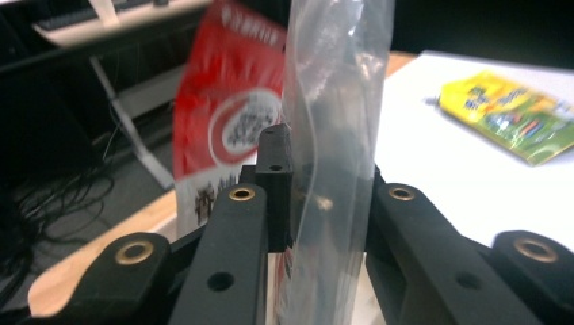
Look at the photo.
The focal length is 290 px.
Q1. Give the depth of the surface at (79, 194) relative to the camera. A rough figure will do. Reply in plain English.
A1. The surface at (79, 194) appears at a camera distance of 1475 mm.

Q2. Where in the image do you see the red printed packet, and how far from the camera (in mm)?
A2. (224, 122), 196 mm

